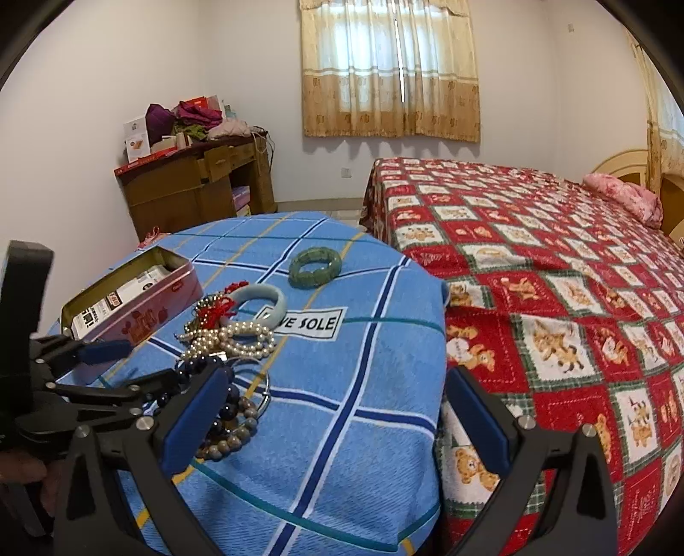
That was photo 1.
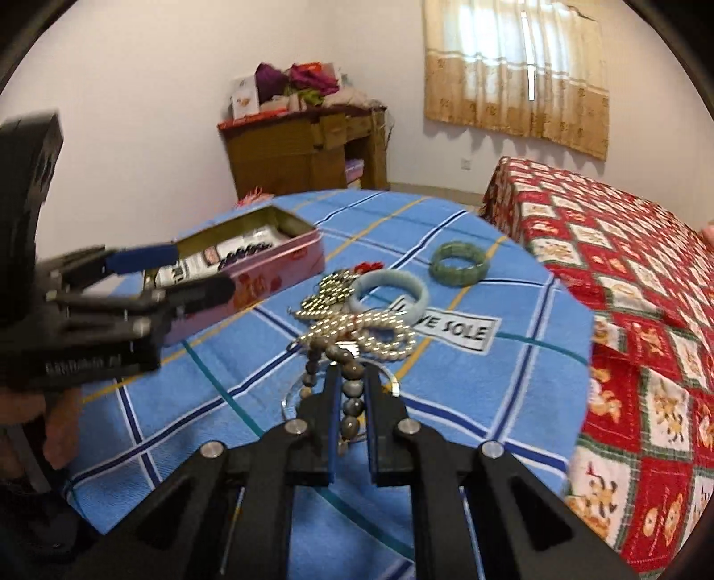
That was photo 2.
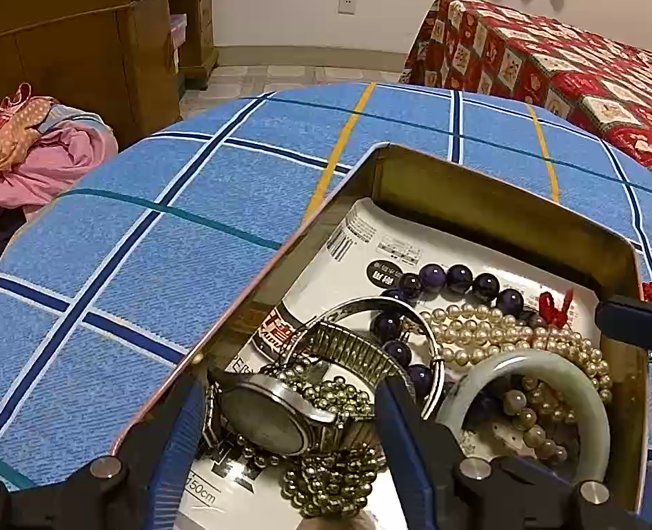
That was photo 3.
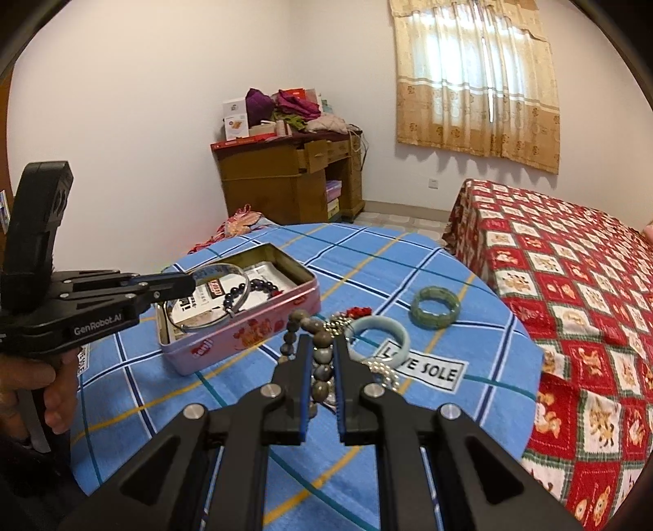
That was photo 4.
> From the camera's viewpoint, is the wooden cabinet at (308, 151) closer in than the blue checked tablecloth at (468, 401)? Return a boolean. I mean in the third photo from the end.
False
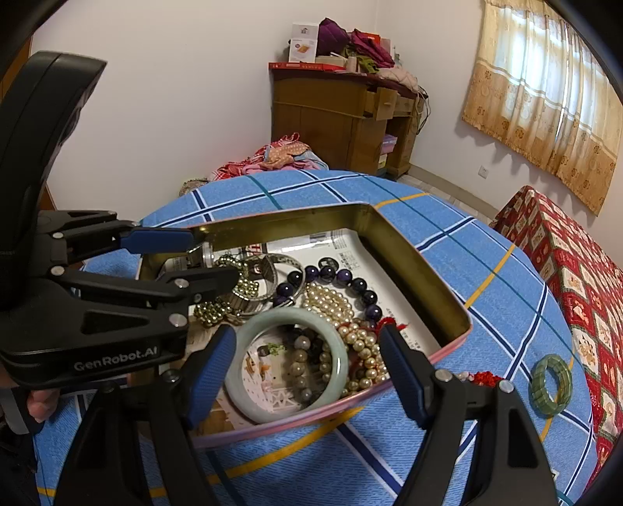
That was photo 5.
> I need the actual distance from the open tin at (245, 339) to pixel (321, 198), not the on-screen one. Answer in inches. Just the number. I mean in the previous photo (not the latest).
53.3
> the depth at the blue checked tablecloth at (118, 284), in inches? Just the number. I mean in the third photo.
7.0
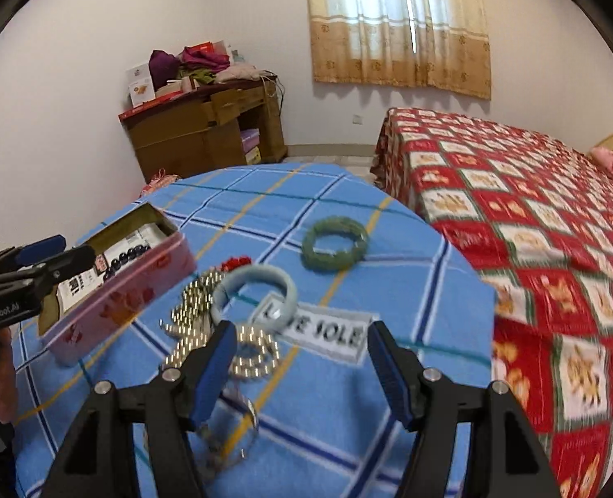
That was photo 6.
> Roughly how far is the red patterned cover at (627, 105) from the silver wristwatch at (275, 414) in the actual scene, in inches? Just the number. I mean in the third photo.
27.9
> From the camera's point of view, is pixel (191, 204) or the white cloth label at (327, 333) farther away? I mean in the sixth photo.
pixel (191, 204)
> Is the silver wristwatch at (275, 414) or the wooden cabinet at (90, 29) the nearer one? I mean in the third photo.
silver wristwatch
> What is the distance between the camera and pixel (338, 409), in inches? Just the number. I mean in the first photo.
6.0
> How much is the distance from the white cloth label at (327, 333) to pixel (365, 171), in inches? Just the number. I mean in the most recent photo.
74.3
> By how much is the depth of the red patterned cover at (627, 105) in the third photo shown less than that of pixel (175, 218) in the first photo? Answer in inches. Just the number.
26.4
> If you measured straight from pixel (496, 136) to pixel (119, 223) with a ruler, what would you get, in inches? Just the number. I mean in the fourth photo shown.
100.6
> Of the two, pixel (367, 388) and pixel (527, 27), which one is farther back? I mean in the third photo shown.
pixel (527, 27)
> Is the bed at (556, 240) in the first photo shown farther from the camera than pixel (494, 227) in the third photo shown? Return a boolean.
True
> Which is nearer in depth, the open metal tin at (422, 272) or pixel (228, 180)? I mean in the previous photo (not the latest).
open metal tin at (422, 272)
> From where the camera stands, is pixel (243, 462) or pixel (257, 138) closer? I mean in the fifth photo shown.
pixel (243, 462)
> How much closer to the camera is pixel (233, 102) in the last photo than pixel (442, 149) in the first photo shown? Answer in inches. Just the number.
28.4
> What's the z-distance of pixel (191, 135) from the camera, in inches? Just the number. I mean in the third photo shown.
10.8
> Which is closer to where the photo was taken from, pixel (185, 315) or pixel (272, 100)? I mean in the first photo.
pixel (185, 315)
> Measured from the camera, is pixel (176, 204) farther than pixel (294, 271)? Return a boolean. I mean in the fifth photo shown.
True
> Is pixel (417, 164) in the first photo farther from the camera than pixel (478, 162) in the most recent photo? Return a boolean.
True
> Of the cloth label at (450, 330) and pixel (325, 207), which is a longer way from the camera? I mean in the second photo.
pixel (325, 207)
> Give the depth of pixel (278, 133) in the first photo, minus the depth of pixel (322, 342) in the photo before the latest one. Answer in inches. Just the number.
70.1
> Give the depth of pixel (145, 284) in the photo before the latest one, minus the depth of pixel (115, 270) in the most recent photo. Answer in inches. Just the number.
-6.6
